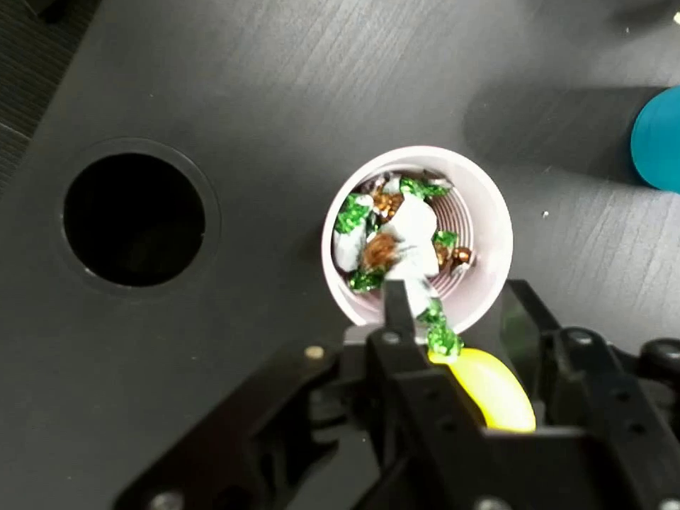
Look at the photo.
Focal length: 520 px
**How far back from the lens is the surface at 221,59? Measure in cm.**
27.2

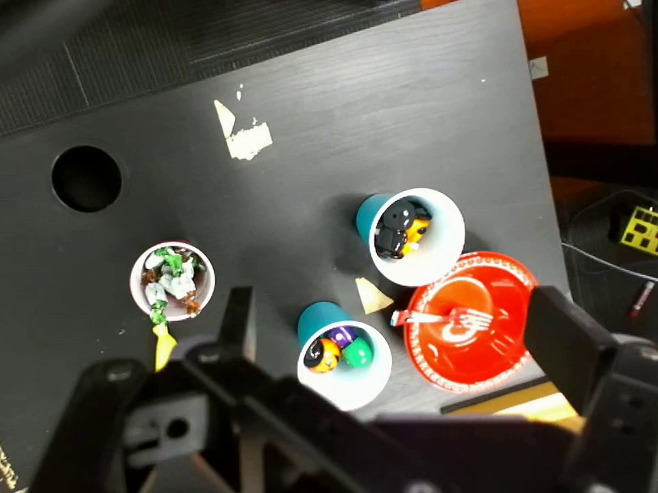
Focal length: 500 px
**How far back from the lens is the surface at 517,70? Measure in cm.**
61.4

